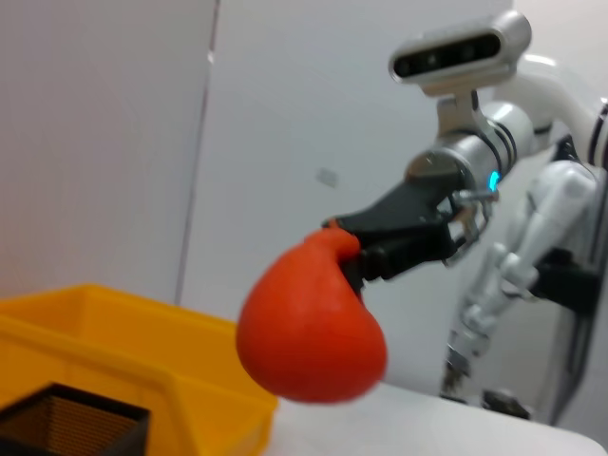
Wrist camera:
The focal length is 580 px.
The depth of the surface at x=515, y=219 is 2088 mm.
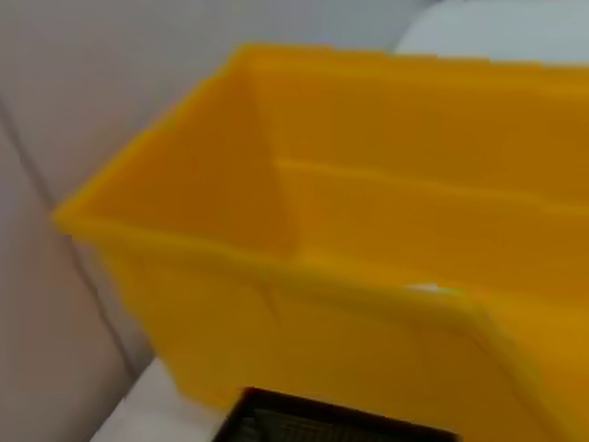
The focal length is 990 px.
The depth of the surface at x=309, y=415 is 295 mm.
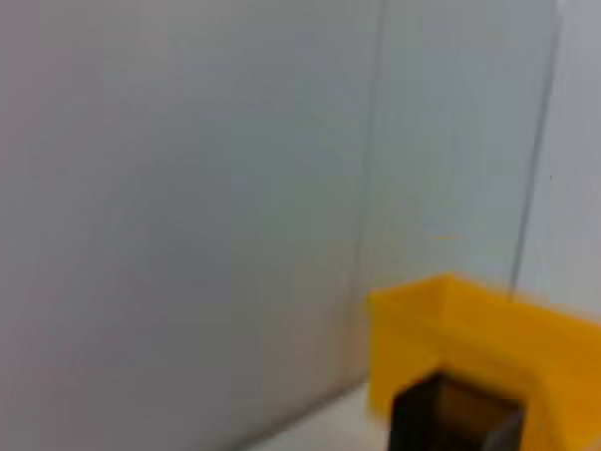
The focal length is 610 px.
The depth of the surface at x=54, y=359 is 417 mm.
